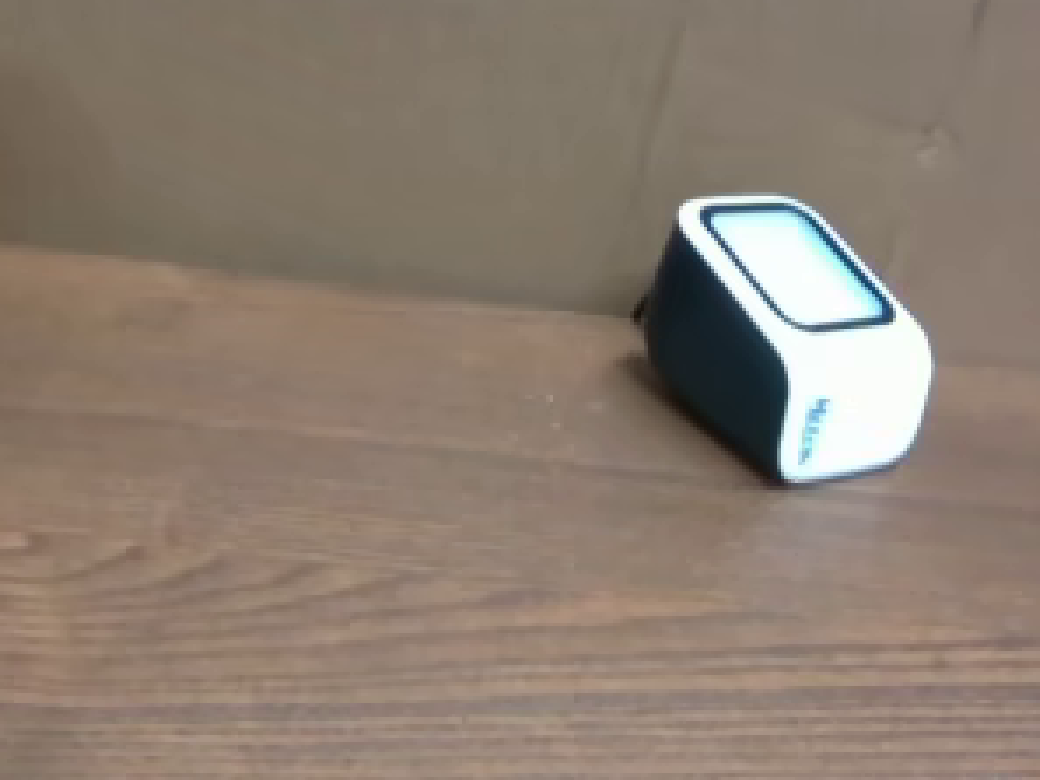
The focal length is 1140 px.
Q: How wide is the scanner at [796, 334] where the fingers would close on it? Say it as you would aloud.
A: Ten centimetres
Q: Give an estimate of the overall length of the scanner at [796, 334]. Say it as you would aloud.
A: Fifteen centimetres
